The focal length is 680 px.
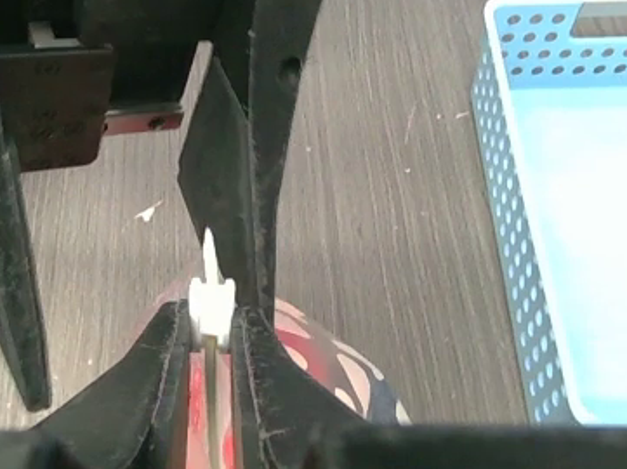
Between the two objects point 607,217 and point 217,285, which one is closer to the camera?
point 217,285

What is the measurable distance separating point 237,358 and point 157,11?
0.358 ft

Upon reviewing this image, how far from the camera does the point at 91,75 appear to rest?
0.603ft

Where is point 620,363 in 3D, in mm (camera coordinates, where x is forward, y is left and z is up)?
(436, -183, -78)

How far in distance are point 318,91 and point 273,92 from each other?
1.189 feet

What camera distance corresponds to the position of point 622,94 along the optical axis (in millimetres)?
540

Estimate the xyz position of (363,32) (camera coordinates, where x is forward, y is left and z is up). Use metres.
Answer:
(0.569, -0.040, 0.166)

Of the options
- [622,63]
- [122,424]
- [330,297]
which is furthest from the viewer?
[622,63]

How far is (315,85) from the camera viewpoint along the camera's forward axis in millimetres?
539

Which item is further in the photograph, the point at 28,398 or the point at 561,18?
the point at 561,18

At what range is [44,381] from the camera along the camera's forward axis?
161 millimetres

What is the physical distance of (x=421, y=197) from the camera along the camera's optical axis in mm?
492

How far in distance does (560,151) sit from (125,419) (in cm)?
48.1

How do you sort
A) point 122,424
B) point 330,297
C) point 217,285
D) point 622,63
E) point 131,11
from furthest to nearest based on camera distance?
point 622,63
point 330,297
point 131,11
point 217,285
point 122,424

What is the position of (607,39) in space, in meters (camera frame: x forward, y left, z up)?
(0.504, -0.202, 0.136)

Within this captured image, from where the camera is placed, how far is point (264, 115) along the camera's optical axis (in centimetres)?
18.1

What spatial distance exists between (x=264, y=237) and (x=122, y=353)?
0.271 meters

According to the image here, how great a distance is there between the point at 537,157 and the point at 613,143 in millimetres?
57

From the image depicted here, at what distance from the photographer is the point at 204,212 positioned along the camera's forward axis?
0.211m

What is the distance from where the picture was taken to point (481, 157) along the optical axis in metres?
0.509

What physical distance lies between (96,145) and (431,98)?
1.219 ft

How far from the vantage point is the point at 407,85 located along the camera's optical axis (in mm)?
542

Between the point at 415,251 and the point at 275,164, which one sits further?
the point at 415,251
